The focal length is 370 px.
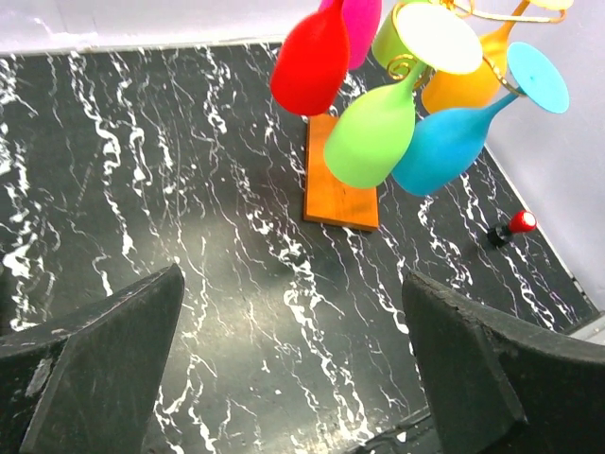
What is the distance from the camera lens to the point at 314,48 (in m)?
0.375

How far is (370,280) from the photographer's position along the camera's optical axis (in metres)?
0.569

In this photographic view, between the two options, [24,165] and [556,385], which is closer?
[556,385]

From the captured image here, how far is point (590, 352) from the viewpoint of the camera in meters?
0.067

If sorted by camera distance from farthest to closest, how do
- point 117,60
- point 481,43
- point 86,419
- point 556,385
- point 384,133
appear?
1. point 117,60
2. point 481,43
3. point 384,133
4. point 86,419
5. point 556,385

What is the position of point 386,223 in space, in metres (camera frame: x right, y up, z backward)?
(0.152, 0.010, -0.623)

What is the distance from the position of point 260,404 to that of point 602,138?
2.277 ft

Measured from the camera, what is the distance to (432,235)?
2.093ft

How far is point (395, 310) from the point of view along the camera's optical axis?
558mm

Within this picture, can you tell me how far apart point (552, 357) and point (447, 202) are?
0.665 m

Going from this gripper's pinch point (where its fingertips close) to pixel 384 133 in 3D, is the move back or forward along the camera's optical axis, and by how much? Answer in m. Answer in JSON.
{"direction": "forward", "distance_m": 0.204}

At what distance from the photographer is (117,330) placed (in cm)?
9.6

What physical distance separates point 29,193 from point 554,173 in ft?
2.884

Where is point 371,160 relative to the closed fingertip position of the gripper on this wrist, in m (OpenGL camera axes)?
(0.078, 0.089, -0.226)

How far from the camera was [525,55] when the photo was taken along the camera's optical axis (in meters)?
0.328

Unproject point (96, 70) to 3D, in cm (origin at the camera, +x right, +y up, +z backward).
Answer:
(-32.5, 26.0, -59.9)

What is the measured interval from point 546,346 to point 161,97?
649 millimetres

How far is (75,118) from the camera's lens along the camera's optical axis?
0.552 metres

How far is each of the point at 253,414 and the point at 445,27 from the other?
1.478 feet

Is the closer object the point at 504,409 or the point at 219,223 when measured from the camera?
the point at 504,409

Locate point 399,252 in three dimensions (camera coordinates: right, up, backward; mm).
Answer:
(170, -37, -605)

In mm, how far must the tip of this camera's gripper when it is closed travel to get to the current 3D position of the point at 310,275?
400

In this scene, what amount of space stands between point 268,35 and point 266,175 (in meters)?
0.339

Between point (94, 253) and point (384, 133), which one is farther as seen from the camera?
point (94, 253)

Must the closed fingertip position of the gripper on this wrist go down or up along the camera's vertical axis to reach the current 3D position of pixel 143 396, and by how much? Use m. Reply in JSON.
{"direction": "down", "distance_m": 0.032}

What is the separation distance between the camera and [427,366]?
0.119m

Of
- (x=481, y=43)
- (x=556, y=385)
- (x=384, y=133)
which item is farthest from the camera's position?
(x=481, y=43)
